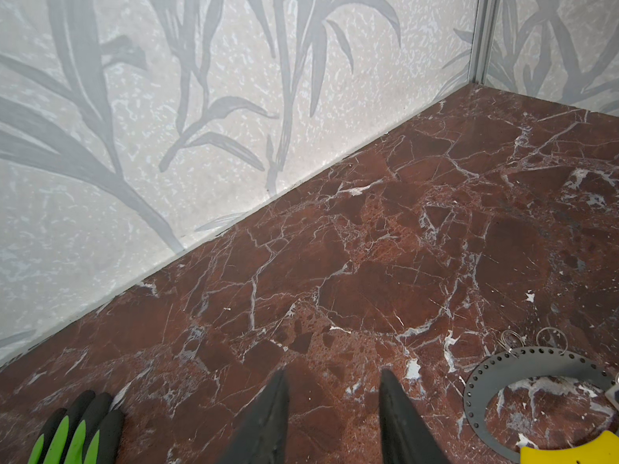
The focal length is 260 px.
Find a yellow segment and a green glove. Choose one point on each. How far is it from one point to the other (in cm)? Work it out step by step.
Yellow segment: at (607, 452), depth ≈ 21.2 cm
Green glove: at (86, 448), depth ≈ 28.0 cm
Gap in the image plane ≈ 48.4 cm
Depth gap = 28.0 − 21.2 = 6.8 cm
Total distance = √(gap in the image plane² + depth gap²) = √(48.4² + 6.8²) = 48.9 cm
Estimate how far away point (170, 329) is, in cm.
37.7
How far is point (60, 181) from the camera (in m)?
0.36
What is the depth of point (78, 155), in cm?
36.1
